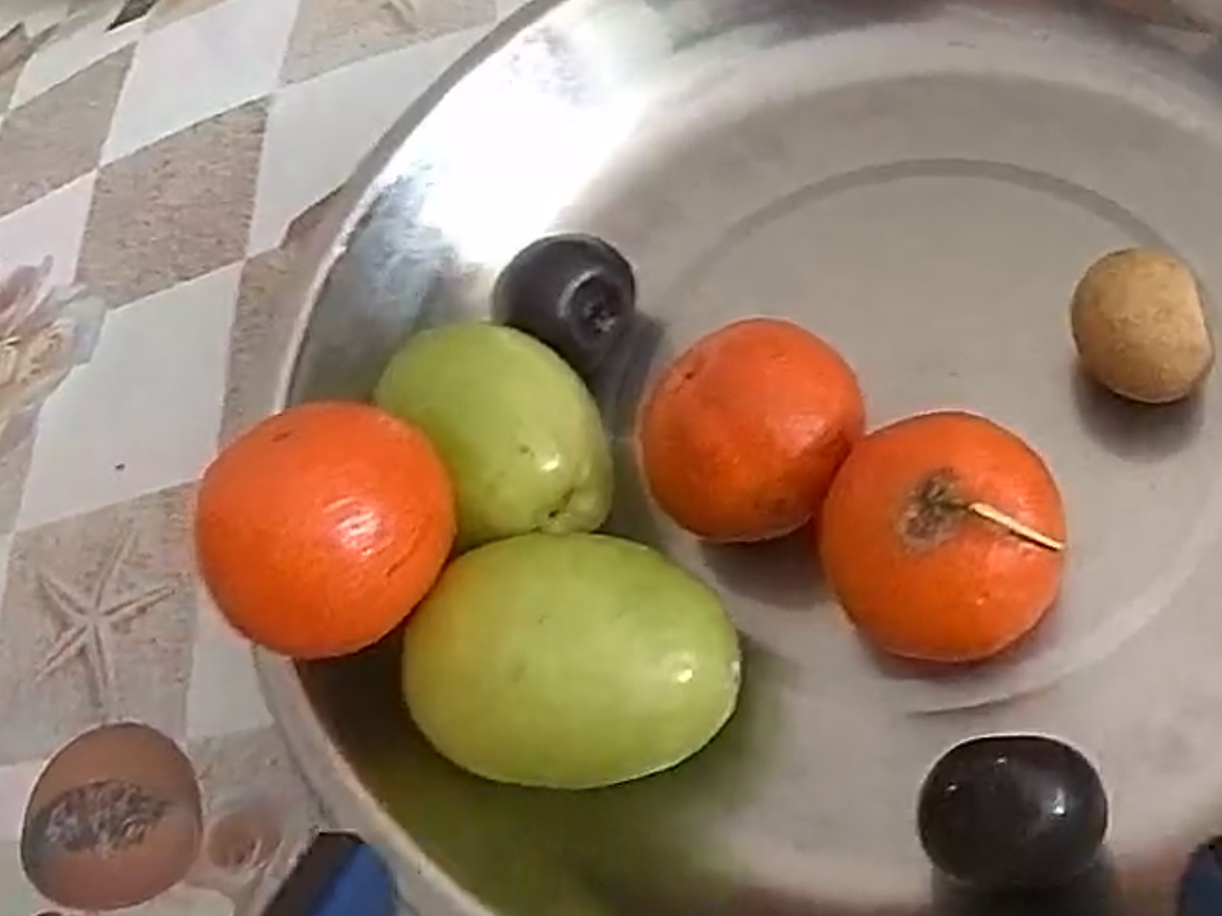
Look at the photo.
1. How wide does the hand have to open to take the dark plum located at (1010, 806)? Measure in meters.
0.026 m
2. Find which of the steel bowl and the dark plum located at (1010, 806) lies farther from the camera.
The steel bowl
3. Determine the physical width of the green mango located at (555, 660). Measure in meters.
0.051 m
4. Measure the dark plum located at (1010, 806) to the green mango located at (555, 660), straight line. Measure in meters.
0.066 m
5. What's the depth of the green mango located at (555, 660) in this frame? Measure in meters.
0.161 m
